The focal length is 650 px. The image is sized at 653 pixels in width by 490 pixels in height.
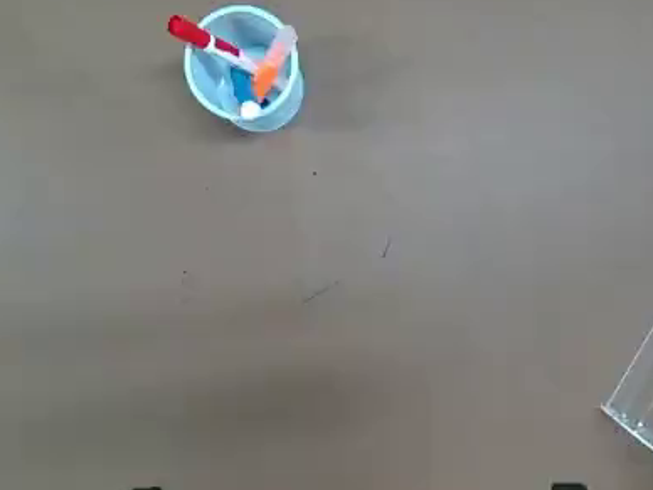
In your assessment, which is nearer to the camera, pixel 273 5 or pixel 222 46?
pixel 222 46

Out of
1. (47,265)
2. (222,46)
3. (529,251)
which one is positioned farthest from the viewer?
(47,265)

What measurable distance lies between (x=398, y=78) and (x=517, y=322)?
260mm

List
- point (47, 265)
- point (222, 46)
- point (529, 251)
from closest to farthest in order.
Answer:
point (222, 46) < point (529, 251) < point (47, 265)

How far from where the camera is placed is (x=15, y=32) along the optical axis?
0.648 m

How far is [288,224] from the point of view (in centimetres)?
63.0

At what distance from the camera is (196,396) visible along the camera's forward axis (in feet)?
2.109

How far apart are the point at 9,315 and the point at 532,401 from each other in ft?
1.675

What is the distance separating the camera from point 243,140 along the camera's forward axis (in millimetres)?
632

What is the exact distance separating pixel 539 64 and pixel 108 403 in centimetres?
52.6

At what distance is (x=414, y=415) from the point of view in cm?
62.6

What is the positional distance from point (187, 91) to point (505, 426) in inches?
17.46

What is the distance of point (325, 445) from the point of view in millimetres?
634

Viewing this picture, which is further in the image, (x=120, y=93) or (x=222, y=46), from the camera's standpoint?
(x=120, y=93)

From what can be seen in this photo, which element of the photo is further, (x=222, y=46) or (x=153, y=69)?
(x=153, y=69)

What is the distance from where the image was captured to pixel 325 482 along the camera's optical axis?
2.084 feet

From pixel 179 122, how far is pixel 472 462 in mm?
432

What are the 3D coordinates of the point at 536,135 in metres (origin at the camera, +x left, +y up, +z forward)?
(-0.201, 0.105, 0.608)

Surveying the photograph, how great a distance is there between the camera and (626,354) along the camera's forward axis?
60.5cm

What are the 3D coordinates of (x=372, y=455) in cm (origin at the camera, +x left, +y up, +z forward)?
(-4.6, -20.6, 63.0)

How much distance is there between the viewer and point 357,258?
62.6 centimetres

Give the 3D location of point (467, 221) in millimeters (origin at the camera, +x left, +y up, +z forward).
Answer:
(-135, 22, 616)

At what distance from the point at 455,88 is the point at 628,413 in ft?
1.179
